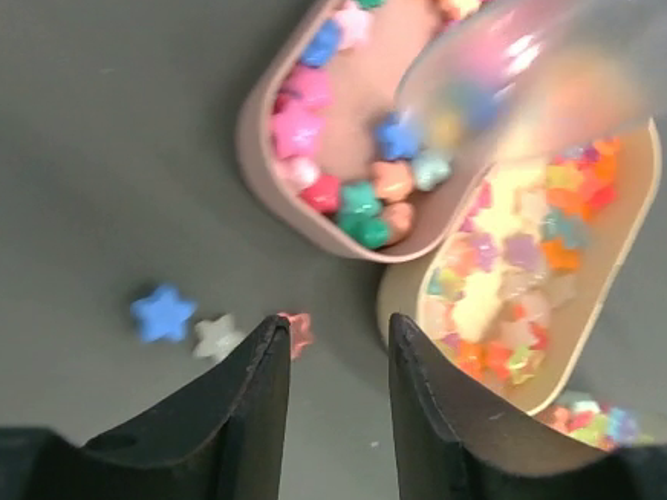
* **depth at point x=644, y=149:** 33.3cm
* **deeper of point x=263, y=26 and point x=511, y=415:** Point x=263, y=26
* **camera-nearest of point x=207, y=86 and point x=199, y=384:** Point x=199, y=384
